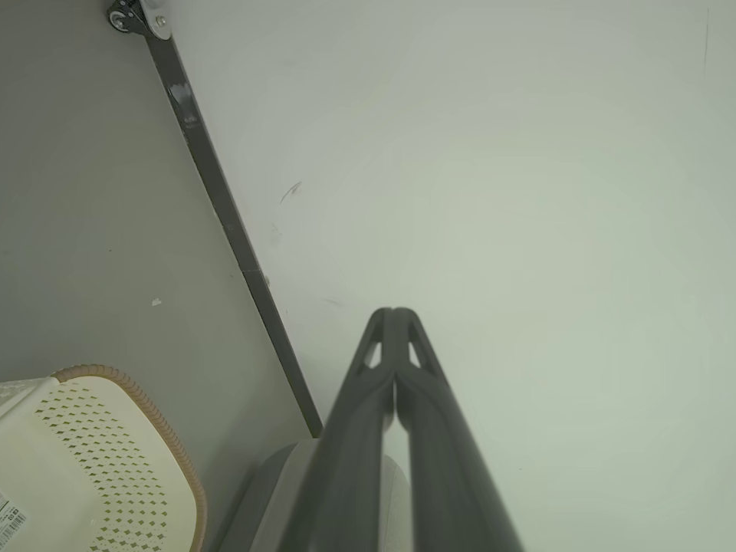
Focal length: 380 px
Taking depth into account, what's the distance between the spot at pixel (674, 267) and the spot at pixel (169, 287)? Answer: 84 centimetres.
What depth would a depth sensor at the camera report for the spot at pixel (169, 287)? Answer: 67 centimetres.
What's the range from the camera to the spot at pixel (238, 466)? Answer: 79 centimetres.
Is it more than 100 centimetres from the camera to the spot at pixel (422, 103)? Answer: No.
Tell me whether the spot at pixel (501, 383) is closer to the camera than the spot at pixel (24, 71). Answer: No.
